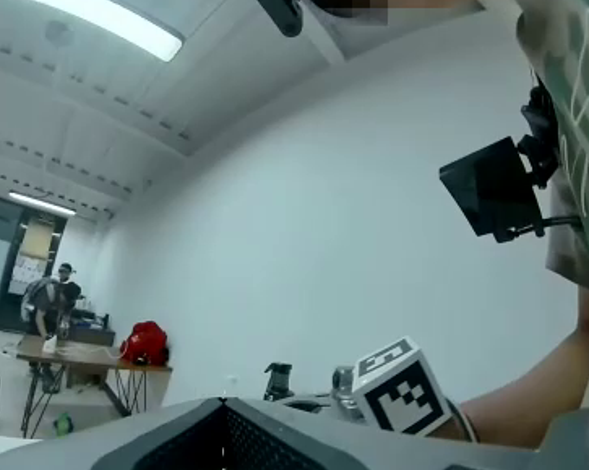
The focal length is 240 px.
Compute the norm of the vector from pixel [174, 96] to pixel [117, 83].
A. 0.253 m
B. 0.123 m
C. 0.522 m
C

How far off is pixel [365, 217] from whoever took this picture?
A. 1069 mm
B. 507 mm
A

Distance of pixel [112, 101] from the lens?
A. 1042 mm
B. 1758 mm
B

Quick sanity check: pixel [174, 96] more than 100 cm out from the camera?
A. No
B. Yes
B

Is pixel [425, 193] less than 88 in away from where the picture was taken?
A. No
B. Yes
B

